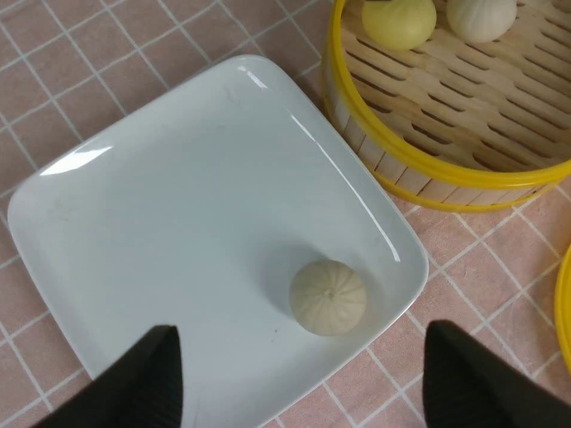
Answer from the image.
Q: How much distance lies between the surface at (423, 251) and the surface at (271, 77), point to point?
A: around 185 mm
Q: Checking: how far is the surface at (451, 62) from my camera right now?
A: around 439 mm
Q: What depth would a depth sensor at the camera report for the surface at (14, 317)?
A: around 389 mm
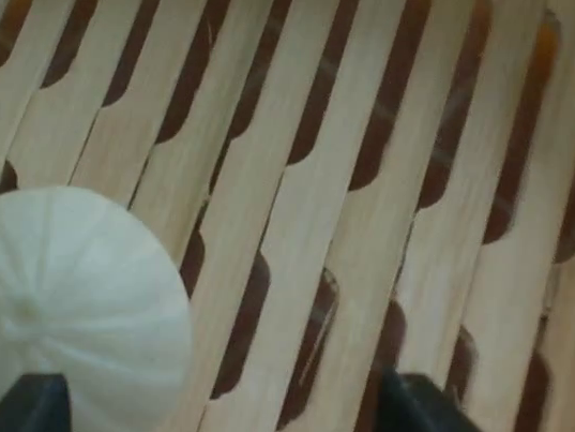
Q: How much distance lies between the surface at (538, 14) and the surface at (374, 159), point to point?
A: around 46 mm
Q: Checking: how far is the surface at (146, 39) from my camera right now?
A: around 206 mm
Q: What depth would a depth sensor at the camera report for the surface at (512, 330)?
A: around 192 mm
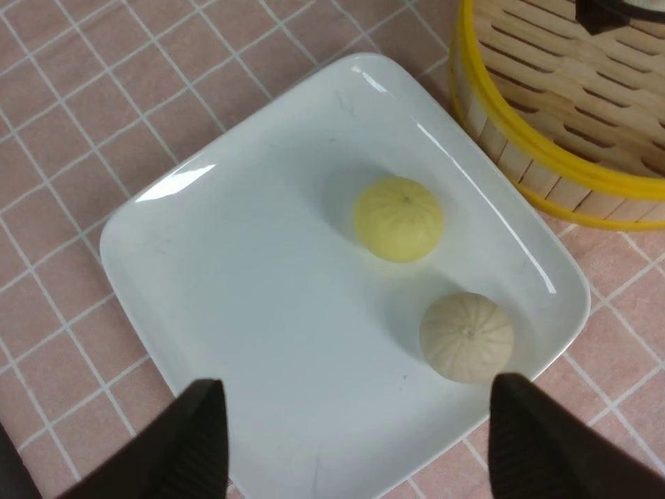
Q: How much distance lies between the surface at (467, 416) and the surface at (432, 314), point to point?
A: around 65 mm
Q: Checking: how far is the surface at (432, 314) from my camera right now?
A: around 370 mm
Q: What depth would a depth sensor at the camera report for the surface at (634, 85)?
A: around 408 mm
